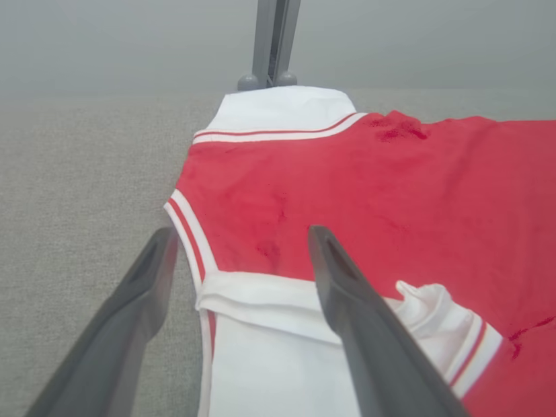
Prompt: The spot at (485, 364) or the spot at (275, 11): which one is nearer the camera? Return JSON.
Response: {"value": "spot at (485, 364)"}

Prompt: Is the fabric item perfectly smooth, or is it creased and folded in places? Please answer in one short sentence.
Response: It is creased and folded in places.

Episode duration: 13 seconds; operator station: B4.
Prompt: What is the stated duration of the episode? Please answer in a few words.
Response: 13 seconds

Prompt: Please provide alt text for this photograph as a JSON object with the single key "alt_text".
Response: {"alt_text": "A red and white piece of fabric with striped trim lies on a grey surface, with two dark gripper fingers in the foreground."}

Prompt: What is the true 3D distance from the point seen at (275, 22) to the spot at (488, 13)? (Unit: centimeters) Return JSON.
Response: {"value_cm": 40.5}

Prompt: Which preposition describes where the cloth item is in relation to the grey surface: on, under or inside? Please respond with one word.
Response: On

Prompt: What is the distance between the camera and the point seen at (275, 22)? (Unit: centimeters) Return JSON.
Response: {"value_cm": 57.0}

